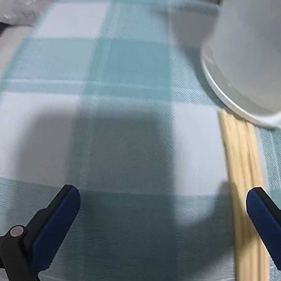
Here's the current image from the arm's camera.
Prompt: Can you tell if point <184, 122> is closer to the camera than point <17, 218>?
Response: nope

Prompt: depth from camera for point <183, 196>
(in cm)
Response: 12.6 cm

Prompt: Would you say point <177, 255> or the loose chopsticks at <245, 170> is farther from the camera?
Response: the loose chopsticks at <245, 170>

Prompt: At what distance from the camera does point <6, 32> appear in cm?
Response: 77.3 cm

